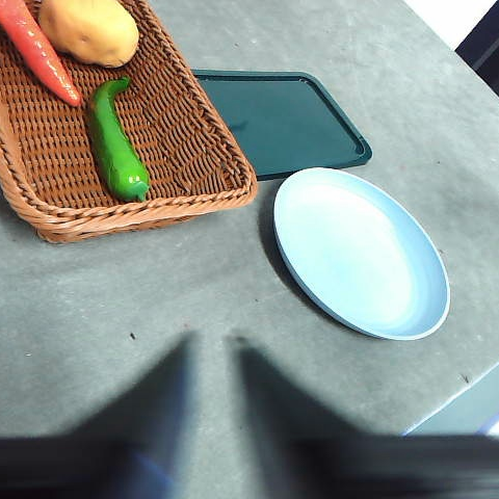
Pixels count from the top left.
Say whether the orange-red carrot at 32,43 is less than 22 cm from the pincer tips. nope
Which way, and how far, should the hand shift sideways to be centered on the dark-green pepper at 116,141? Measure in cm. 7.7 cm to the left
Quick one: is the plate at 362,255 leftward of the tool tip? nope
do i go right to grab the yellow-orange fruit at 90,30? nope
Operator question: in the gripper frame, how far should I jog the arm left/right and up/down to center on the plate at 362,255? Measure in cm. 15.1 cm to the right; 10.2 cm down
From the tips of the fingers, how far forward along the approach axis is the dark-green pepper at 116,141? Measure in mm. approximately 262 mm
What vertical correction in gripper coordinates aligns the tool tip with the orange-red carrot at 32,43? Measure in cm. 9.4 cm up
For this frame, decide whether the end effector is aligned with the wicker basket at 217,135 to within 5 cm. yep
